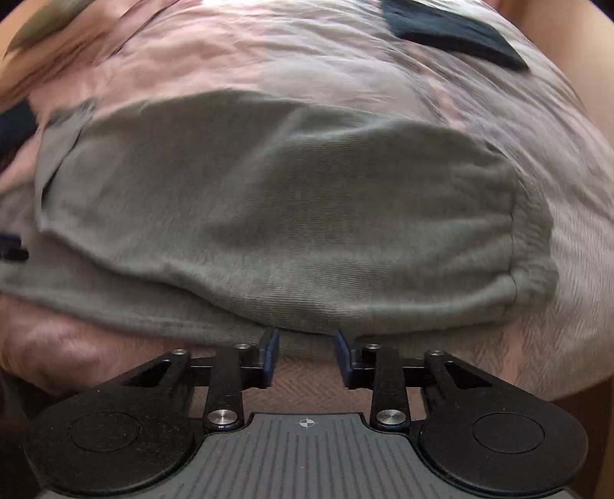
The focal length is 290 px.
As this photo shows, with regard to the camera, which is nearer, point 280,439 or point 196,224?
point 280,439

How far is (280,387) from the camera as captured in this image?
19.2 cm

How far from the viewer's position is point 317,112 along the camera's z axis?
24.3cm

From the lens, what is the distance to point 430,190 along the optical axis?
212 mm

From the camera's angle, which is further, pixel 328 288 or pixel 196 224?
pixel 196 224

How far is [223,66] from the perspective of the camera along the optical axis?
0.371 metres

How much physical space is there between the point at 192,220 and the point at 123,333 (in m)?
0.116

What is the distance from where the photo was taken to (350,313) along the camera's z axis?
0.187m

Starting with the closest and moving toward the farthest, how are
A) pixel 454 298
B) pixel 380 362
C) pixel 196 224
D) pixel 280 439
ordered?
1. pixel 280 439
2. pixel 380 362
3. pixel 454 298
4. pixel 196 224

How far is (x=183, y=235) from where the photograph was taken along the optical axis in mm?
235

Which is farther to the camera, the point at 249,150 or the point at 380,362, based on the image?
the point at 249,150

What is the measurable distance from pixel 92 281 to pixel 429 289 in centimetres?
29.7

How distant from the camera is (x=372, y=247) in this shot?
0.681 ft

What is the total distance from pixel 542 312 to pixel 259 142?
31.0cm

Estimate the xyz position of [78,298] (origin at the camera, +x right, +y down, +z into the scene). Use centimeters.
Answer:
(-21.9, 3.0, 20.7)

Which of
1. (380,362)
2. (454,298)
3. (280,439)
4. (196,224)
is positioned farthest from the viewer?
(196,224)

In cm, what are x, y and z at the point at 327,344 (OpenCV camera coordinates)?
(1.4, 5.3, 19.6)

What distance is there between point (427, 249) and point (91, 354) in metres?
0.296

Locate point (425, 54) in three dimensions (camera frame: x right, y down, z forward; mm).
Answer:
(206, -374, 368)

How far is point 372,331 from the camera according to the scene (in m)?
0.188

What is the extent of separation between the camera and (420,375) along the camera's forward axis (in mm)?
82

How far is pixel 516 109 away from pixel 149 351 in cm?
57.5

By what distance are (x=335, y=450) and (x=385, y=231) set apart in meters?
0.182
